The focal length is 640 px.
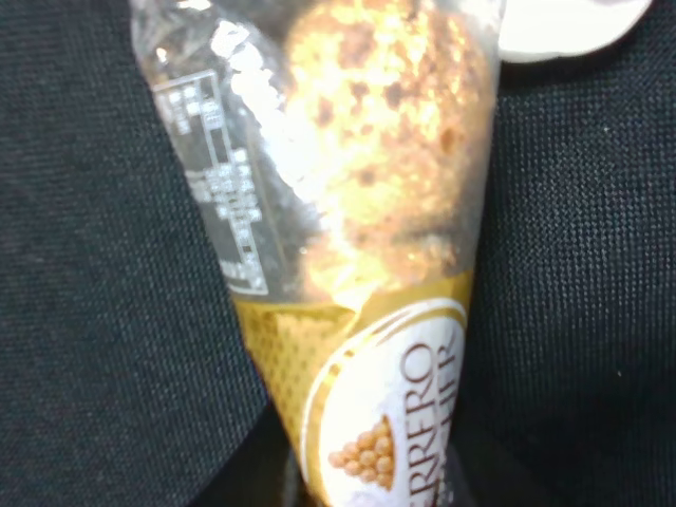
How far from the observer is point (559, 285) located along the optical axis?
171 millimetres

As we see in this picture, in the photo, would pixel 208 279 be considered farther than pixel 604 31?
Yes

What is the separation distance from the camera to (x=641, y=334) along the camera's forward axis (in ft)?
0.57

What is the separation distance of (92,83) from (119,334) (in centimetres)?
6.7

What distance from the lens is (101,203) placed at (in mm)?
169

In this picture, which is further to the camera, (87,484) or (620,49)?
(87,484)

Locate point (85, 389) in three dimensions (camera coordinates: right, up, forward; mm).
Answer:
(-72, -38, 183)

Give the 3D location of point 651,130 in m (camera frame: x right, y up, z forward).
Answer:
(0.077, 0.031, 0.161)

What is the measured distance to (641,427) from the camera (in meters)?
0.18

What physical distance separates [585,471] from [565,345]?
0.128 feet

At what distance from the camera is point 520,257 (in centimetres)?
16.9

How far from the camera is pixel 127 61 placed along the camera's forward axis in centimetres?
15.9

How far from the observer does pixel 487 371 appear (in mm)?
177

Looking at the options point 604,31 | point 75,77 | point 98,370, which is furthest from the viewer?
point 98,370

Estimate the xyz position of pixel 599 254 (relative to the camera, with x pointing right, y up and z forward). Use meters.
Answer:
(0.067, 0.000, 0.168)

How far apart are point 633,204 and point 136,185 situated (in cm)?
12.7

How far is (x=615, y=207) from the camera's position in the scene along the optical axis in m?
0.17

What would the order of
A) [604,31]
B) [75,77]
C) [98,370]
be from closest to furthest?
1. [604,31]
2. [75,77]
3. [98,370]

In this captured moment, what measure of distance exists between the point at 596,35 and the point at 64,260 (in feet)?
0.46

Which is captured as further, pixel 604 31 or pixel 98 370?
pixel 98 370

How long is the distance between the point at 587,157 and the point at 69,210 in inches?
5.26

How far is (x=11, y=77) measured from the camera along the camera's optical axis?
0.16 m

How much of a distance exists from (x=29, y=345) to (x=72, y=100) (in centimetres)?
6.9
